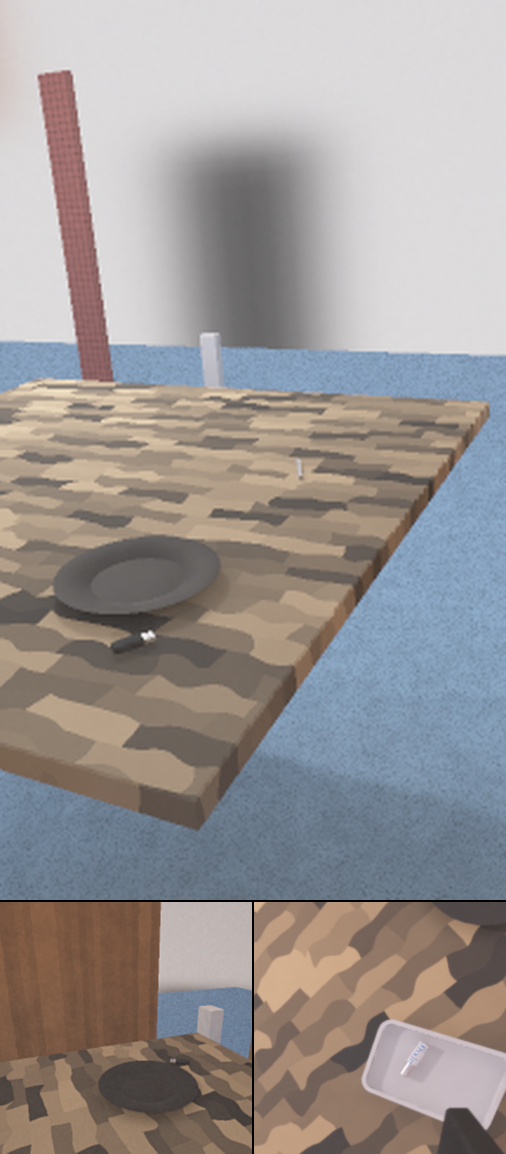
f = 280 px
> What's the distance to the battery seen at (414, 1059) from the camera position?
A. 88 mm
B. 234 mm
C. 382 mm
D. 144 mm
C.
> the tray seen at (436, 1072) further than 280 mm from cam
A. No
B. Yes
B.
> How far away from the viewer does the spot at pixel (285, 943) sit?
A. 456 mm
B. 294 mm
A.
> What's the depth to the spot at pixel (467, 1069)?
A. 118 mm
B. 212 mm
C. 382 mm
C.
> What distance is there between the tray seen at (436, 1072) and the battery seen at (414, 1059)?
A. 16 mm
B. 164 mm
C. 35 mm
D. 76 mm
C.
